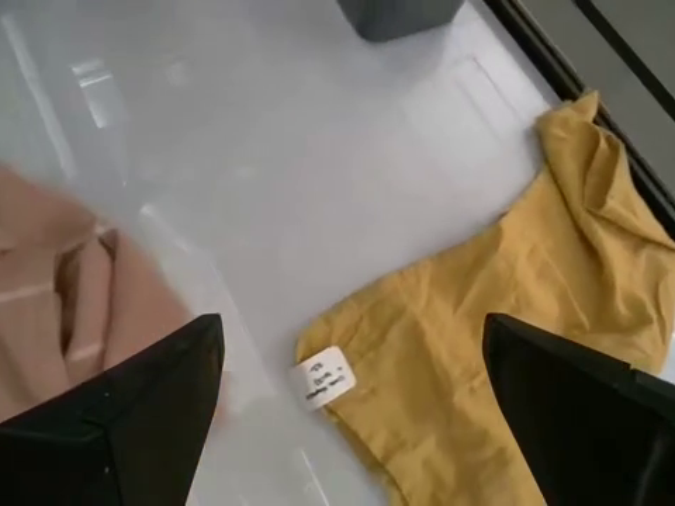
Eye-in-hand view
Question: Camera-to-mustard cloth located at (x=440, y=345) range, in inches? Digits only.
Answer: 14.3

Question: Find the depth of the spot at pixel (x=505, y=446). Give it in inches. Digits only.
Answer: 13.2

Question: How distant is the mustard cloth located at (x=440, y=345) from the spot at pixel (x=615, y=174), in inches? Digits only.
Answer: 8.8

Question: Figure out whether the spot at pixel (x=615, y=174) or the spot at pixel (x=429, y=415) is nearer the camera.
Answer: spot at pixel (x=429, y=415)

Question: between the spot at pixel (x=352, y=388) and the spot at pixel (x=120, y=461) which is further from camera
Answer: spot at pixel (x=352, y=388)

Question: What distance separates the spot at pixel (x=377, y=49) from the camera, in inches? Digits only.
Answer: 18.9

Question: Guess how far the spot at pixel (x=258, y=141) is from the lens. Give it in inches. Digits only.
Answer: 16.6

